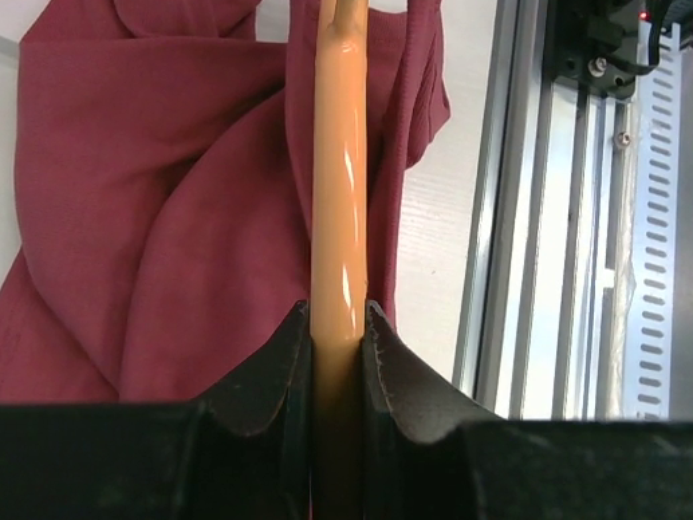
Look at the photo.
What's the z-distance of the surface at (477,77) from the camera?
approximately 345 millimetres
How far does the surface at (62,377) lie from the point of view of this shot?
approximately 233 millimetres
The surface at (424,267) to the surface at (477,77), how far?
approximately 135 millimetres
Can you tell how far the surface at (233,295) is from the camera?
approximately 245 millimetres
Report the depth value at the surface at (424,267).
approximately 313 millimetres
